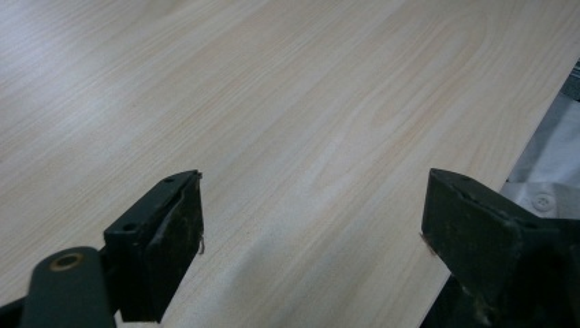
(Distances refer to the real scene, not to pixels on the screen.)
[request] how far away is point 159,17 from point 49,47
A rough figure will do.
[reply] I'd say 8cm.
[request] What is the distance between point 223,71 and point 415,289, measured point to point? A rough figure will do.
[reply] ~16cm
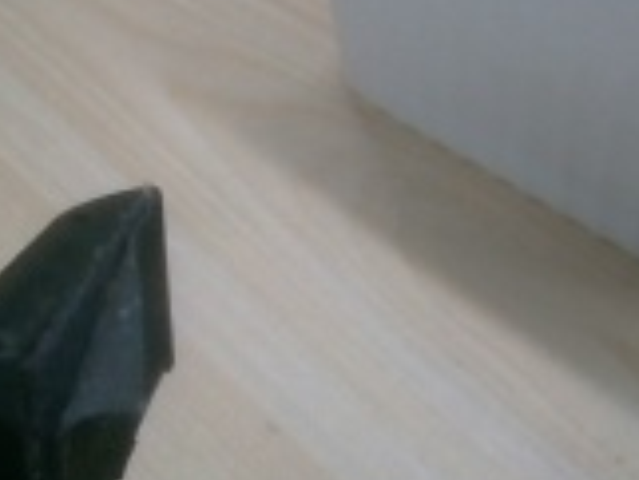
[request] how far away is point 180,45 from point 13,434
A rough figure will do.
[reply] I'd say 23cm.
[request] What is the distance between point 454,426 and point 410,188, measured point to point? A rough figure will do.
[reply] ~7cm
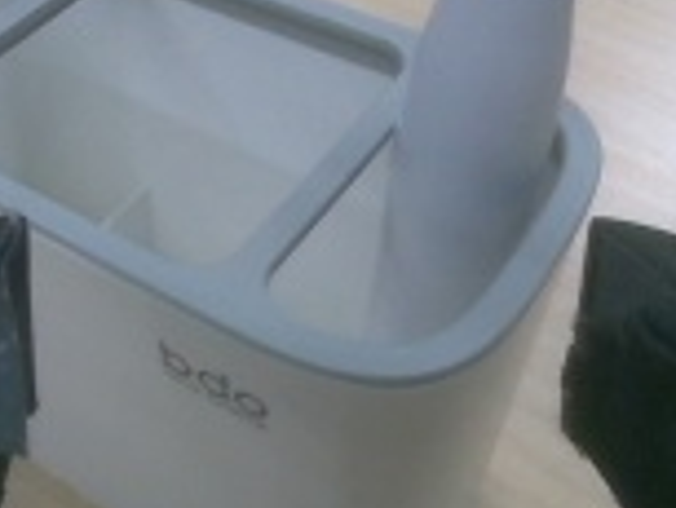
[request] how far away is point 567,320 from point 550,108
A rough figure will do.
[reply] I'd say 15cm.
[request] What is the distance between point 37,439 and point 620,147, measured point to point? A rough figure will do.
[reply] ~22cm
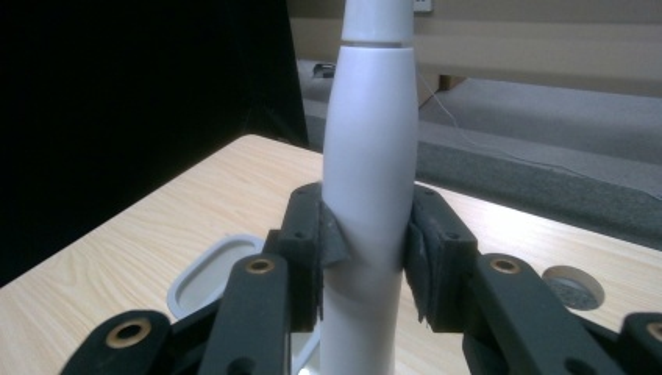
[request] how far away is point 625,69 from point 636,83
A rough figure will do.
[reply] I'd say 6cm.
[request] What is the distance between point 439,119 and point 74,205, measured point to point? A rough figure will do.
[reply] ~158cm
